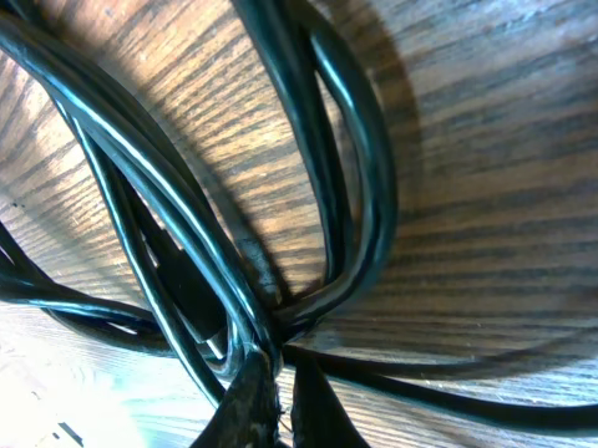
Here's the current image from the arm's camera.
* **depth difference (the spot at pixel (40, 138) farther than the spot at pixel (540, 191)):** 6.3 cm.
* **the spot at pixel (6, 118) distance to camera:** 11.9 cm.
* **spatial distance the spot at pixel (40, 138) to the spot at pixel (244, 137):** 7.8 cm.
